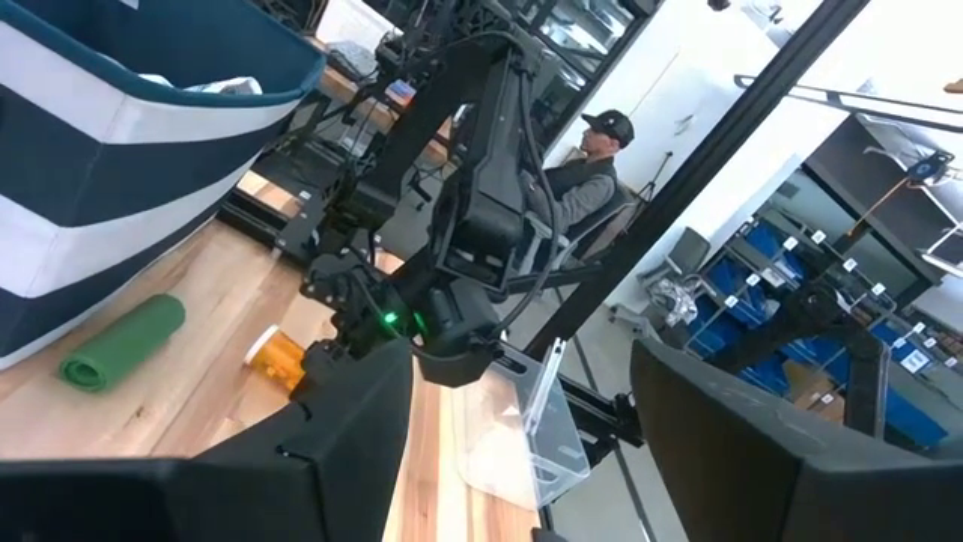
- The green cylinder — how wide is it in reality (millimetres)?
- 39 mm
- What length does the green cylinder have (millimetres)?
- 108 mm
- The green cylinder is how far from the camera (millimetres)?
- 376 mm
